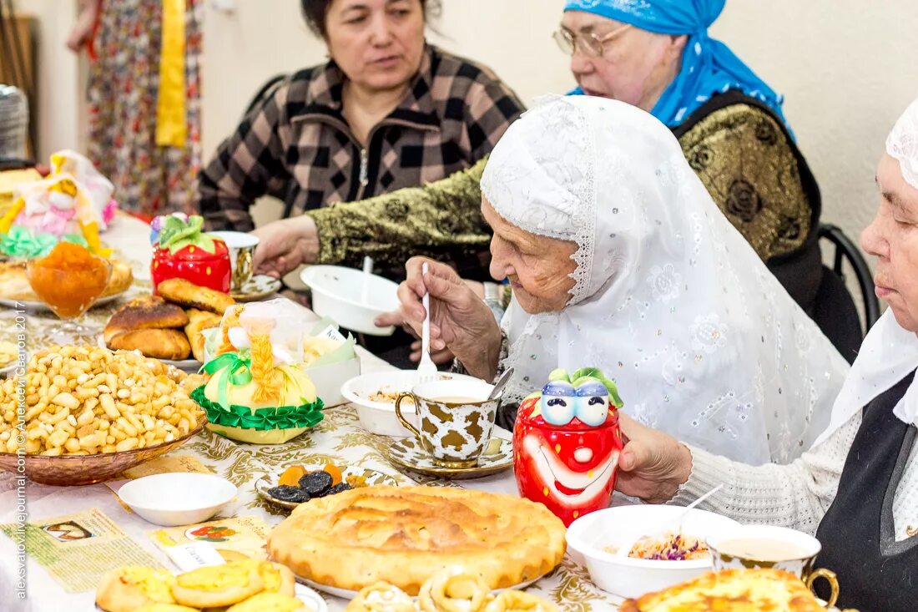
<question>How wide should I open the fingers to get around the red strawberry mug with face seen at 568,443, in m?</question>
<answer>approx. 0.10 metres</answer>
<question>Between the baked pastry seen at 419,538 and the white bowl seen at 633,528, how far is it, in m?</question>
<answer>approx. 0.22 metres</answer>
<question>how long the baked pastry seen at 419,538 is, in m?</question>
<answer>approx. 0.26 metres</answer>
